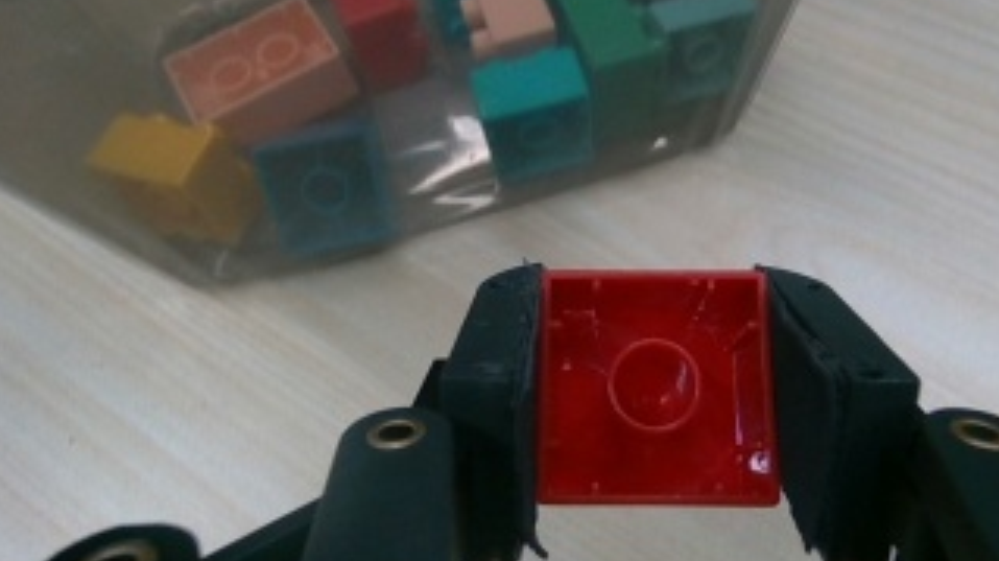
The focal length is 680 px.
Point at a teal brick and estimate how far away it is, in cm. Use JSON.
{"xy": [530, 92], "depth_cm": 16.9}
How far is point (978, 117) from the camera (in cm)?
23.4
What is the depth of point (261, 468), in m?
0.18
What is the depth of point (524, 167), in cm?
19.9
